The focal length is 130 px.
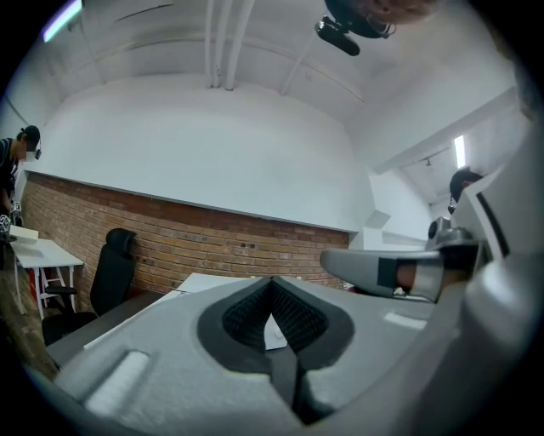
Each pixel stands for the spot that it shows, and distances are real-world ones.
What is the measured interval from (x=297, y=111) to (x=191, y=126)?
122.3 cm

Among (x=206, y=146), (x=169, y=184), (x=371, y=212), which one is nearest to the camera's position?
(x=169, y=184)

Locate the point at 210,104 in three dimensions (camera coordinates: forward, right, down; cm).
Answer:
(95.7, -60.0, -108.6)

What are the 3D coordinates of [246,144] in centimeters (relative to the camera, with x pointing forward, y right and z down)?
(98.3, -21.1, -58.7)

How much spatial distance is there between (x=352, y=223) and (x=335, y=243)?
277mm

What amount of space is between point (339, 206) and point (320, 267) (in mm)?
624

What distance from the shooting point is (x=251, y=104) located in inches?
43.81

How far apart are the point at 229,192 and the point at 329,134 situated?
1.464m

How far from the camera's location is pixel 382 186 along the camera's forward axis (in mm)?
1225

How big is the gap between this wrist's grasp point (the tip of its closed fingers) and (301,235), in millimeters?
1054

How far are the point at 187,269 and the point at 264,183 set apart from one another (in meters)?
0.856

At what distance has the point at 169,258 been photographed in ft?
2.465

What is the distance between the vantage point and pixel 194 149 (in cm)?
83.2

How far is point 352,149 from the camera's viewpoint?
4.927 ft

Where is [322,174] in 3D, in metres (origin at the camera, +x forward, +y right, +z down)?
(1.190, 0.507, -0.392)

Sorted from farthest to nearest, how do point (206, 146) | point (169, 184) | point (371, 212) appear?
1. point (371, 212)
2. point (206, 146)
3. point (169, 184)

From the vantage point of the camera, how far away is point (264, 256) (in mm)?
982

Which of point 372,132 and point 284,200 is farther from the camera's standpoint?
point 372,132

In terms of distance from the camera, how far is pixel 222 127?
0.946 metres

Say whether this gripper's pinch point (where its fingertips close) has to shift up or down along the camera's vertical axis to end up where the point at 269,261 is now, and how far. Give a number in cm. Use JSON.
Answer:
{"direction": "down", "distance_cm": 32.3}

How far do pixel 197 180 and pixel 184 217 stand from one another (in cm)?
29.4

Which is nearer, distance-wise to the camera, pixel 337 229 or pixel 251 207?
pixel 251 207

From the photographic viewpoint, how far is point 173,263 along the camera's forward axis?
2.474ft

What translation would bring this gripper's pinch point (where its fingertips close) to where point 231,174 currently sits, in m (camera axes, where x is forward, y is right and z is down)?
(0.780, -0.298, -0.342)

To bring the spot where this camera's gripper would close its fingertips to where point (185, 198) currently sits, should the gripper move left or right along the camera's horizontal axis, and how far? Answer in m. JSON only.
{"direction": "left", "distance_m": 0.575}

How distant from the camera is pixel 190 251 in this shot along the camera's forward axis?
816mm

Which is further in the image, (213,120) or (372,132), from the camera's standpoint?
(372,132)
